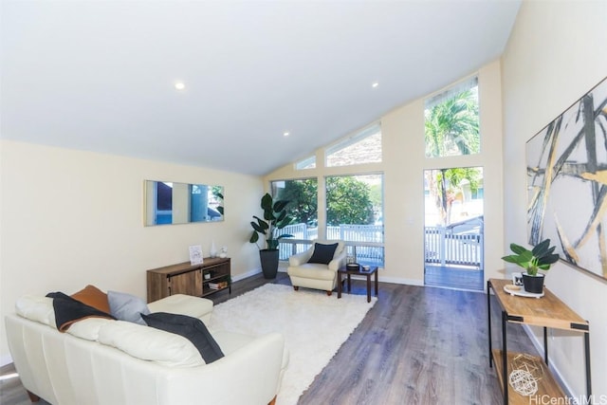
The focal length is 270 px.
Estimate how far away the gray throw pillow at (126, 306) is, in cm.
206.2
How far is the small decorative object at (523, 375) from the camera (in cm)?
204.6
